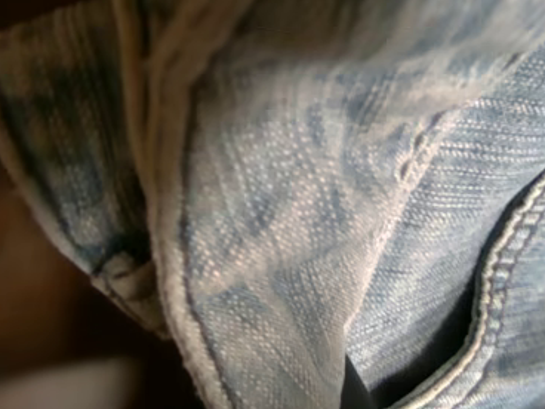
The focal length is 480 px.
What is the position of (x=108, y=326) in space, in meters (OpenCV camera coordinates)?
(-0.030, 0.023, 0.091)

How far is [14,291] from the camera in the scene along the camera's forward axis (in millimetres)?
82

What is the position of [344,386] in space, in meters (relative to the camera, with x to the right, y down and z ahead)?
(0.011, 0.028, 0.075)

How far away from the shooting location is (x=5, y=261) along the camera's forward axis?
8.0 cm

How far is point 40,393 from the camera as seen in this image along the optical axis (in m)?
0.09

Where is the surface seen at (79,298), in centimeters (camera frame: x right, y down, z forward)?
(-3.4, 1.7, 8.7)

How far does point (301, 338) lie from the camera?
0.08m

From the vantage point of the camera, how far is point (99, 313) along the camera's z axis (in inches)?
3.53

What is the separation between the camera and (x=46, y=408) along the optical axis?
0.300 ft

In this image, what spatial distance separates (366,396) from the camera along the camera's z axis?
73mm

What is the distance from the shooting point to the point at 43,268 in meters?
0.08

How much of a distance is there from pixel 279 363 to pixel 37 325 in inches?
1.72

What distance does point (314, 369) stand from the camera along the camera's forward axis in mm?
75
